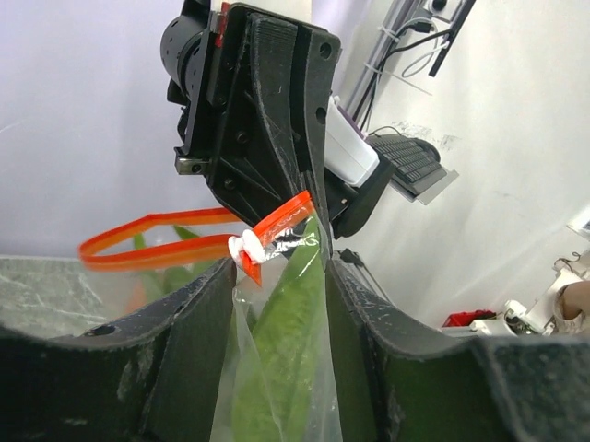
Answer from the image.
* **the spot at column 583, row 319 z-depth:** 29.9 in
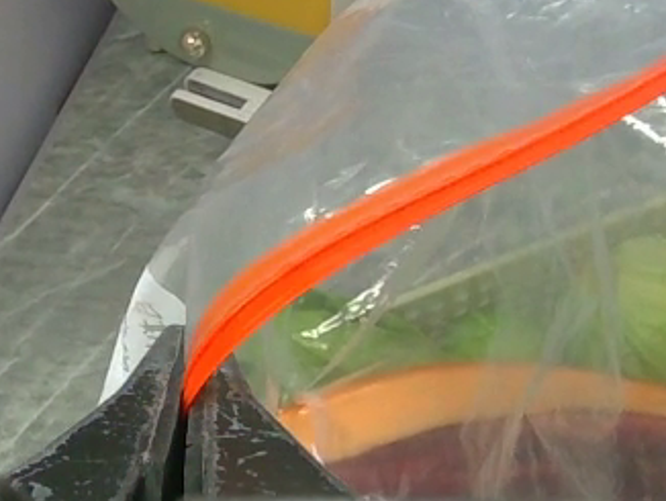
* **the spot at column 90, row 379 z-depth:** 20.3 in
